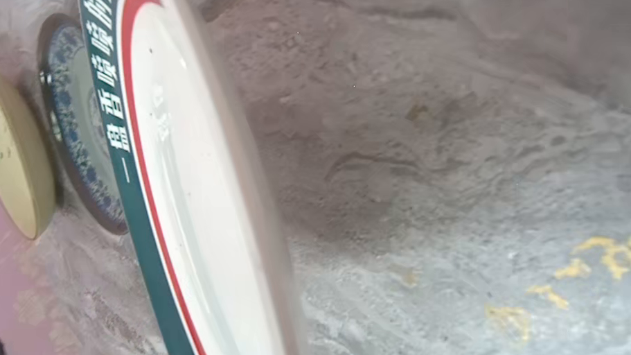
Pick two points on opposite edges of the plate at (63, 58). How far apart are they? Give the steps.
Actual size: about 15.2 cm
Edge pixels: (51, 16), (98, 222)
Apparent size = sqrt((98 - 51)^2 + (222 - 16)^2) = 211 px
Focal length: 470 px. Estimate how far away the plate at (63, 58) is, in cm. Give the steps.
Depth = focal length * actual size / apparent size = 470 * 15.2 / 211 = 33.9 cm
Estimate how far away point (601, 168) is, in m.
0.128
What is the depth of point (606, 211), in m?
0.130
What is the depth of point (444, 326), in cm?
18.3
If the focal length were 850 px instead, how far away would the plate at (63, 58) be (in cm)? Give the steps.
Depth = focal length * actual size / apparent size = 850 * 15.2 / 211 = 61.2 cm
